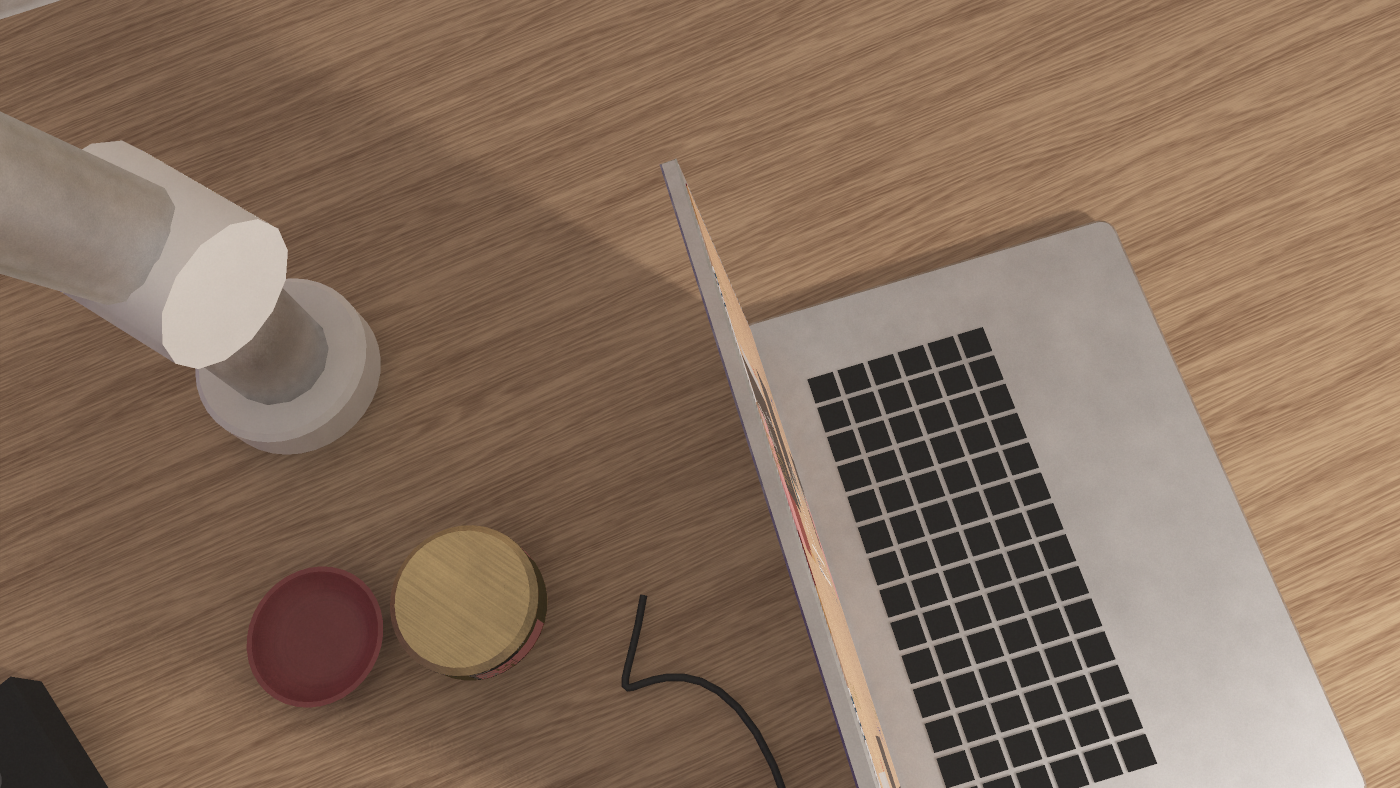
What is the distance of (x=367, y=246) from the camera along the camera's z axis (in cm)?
78.9

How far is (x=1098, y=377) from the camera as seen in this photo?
28.01 inches

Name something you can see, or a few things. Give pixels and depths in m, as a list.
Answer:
- laptop [1017, 531]: 0.685 m
- can [468, 603]: 0.672 m

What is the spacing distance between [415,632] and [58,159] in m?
0.310

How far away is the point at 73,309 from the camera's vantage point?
0.790 metres

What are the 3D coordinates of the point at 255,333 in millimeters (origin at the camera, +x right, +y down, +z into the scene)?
(-230, -31, 620)

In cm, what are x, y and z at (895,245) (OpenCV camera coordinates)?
(12.4, -9.4, 76.1)

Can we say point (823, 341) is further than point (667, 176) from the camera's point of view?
Yes

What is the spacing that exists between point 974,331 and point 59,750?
57.7 cm

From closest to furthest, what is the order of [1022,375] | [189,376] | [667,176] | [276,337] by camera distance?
[667,176] < [276,337] < [1022,375] < [189,376]

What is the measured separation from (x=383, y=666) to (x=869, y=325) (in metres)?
0.353

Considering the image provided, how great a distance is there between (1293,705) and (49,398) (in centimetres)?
76.5

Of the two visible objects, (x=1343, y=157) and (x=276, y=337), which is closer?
(x=276, y=337)

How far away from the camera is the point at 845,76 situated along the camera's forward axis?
80.4 centimetres

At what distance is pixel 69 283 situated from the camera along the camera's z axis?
0.520 m

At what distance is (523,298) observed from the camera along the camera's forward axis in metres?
0.769

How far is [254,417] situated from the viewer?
0.718 meters

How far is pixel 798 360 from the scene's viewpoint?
72.9 cm
